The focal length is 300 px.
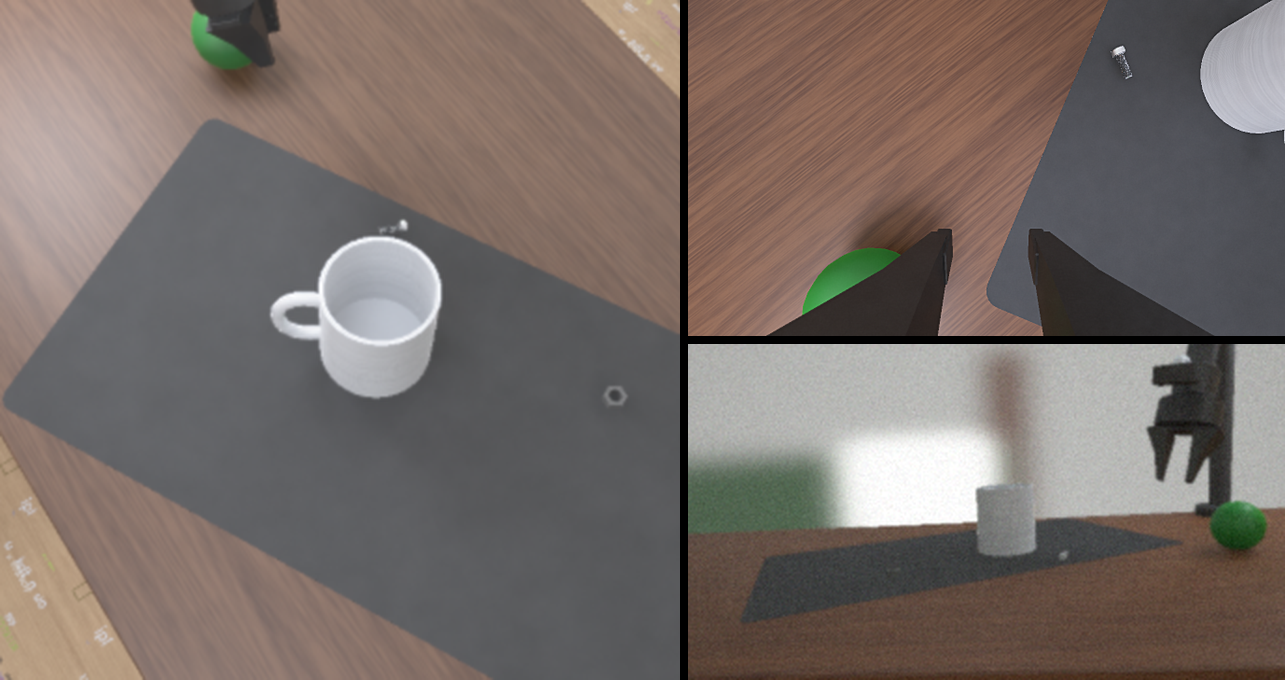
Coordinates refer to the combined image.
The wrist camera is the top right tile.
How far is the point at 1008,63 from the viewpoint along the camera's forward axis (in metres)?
0.224

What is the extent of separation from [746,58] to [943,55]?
13.7cm

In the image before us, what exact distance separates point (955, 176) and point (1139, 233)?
0.142m

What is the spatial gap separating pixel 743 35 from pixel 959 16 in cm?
15.1

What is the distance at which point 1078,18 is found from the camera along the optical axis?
0.229 m

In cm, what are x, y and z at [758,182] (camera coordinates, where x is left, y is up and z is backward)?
(15.6, -1.0, -20.9)

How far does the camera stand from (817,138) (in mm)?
212

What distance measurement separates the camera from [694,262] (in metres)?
0.204

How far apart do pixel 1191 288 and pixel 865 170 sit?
0.829 feet

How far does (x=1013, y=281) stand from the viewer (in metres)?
0.217

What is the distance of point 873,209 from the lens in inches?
8.39

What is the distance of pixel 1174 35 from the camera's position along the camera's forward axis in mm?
233

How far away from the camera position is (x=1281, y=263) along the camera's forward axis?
0.231m

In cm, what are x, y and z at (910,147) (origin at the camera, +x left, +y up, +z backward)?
(5.4, 1.4, -21.6)

